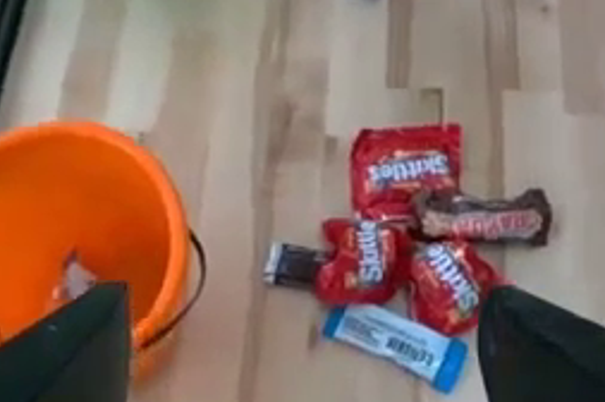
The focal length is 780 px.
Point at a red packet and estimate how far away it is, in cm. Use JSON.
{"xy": [407, 159], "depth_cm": 56.5}
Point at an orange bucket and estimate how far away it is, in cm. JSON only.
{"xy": [63, 190], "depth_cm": 51.5}
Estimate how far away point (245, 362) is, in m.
0.534
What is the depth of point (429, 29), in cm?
61.8
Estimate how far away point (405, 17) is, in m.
0.627
